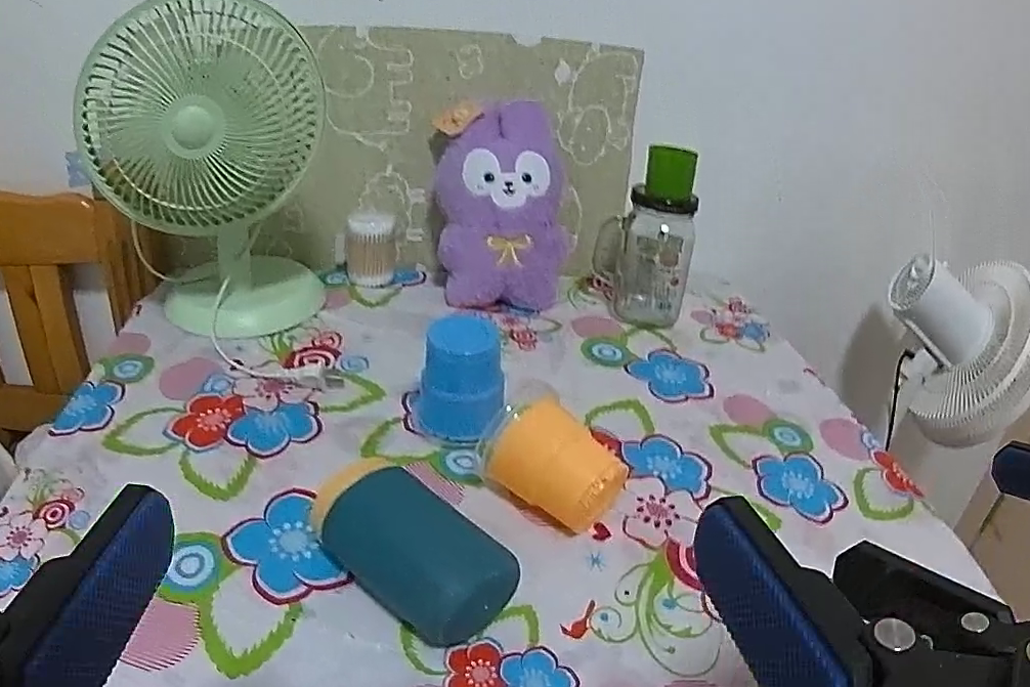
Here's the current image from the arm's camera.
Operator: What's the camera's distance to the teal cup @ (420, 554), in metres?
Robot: ~0.303 metres
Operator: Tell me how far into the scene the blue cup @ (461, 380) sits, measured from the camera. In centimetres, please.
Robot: ~43.8 centimetres
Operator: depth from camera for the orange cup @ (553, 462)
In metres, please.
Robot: ~0.371 metres
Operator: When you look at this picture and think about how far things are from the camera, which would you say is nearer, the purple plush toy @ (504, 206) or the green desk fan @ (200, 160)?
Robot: The green desk fan
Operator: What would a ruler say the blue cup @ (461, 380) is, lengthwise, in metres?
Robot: ~0.095 metres
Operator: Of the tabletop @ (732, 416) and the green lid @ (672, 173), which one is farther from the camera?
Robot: The green lid
